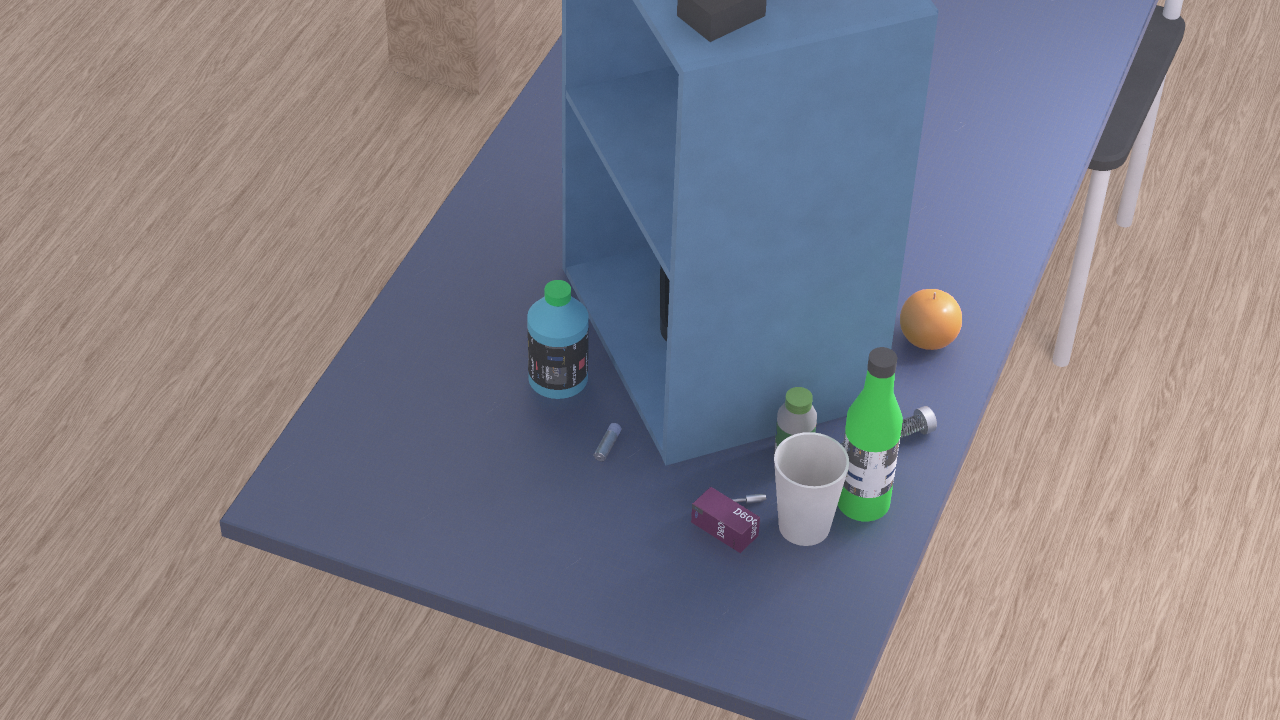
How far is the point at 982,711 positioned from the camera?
3.48 m

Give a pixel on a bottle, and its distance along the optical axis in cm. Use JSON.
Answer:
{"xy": [872, 441], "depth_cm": 255.7}

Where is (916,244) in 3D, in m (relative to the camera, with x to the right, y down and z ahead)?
(0.344, -0.144, 2.969)

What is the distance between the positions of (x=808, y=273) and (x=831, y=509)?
258 mm

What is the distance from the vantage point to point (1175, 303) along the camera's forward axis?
408.6 cm

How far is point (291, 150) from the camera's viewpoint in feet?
14.14

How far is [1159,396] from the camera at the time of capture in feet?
12.90

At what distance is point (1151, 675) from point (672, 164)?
1346mm

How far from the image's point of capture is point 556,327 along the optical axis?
2698 millimetres

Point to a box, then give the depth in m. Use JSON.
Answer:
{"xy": [725, 519], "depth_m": 2.605}

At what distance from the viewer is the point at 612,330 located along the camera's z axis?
2.83m

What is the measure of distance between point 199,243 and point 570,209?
1.46 meters

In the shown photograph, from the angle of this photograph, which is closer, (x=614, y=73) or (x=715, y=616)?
(x=715, y=616)

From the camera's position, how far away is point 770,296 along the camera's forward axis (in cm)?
256.8

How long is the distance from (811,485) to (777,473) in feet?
0.30

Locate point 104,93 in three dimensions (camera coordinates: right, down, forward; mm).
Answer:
(-991, -493, 4411)

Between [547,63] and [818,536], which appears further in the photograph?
[547,63]

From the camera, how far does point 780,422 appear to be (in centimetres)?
266.2
